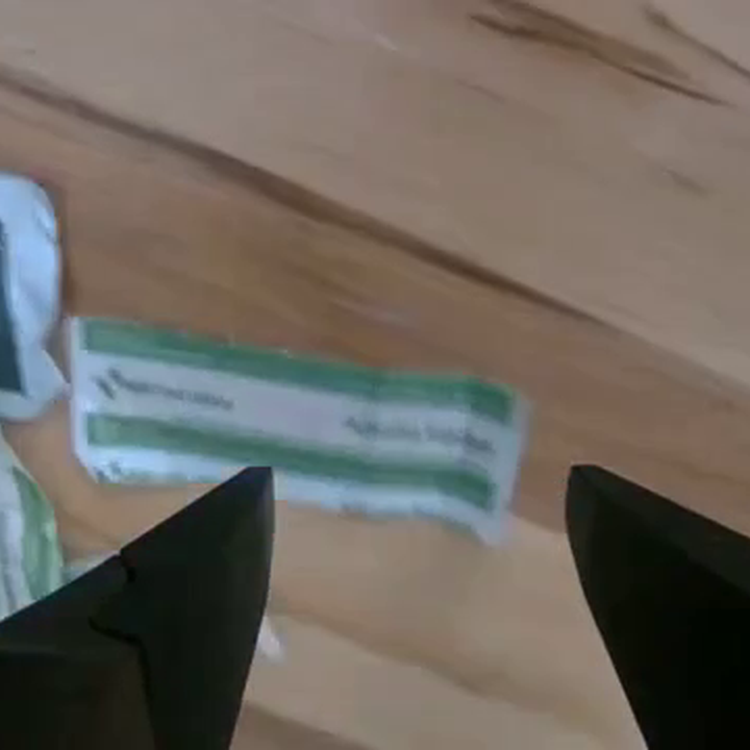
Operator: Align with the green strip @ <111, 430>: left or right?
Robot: left
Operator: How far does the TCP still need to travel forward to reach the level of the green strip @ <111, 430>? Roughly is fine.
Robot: 3 cm
